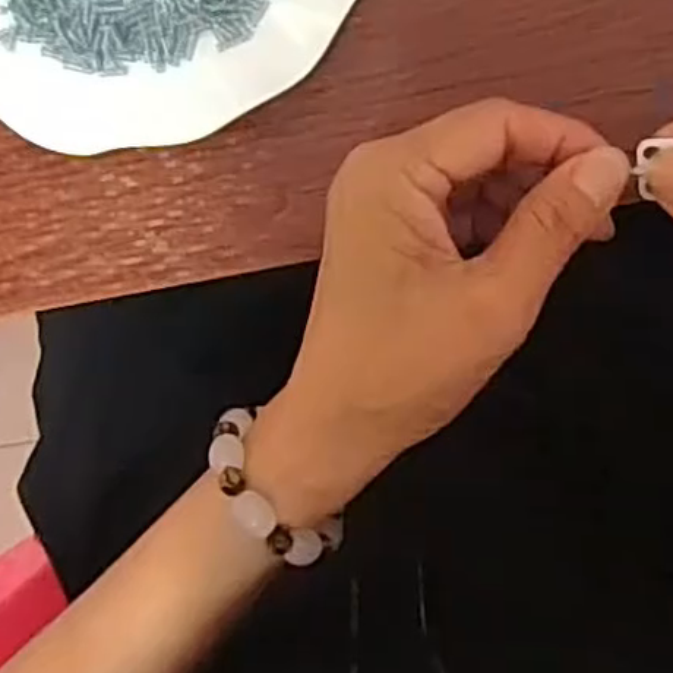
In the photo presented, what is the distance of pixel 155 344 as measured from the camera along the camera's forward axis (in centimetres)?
47.5

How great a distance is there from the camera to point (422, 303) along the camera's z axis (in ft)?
0.813

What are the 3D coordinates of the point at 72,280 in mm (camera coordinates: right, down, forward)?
(-104, -23, 358)

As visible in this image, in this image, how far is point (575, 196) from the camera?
25.5 centimetres

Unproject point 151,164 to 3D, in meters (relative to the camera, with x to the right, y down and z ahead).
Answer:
(-0.073, -0.068, 0.348)

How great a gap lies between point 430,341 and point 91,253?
0.167 meters

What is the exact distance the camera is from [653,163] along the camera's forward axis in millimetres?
253

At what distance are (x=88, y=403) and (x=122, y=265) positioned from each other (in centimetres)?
13.6

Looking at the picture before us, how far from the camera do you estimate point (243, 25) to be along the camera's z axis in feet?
1.069

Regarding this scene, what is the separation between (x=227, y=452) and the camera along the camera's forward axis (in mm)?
279

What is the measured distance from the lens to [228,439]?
28.3 cm

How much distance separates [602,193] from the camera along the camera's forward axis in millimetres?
258

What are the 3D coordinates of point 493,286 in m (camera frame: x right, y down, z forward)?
(0.043, -0.014, 0.246)

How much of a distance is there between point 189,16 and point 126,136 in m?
0.052

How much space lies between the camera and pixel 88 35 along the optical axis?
333mm

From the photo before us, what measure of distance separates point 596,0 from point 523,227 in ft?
0.403
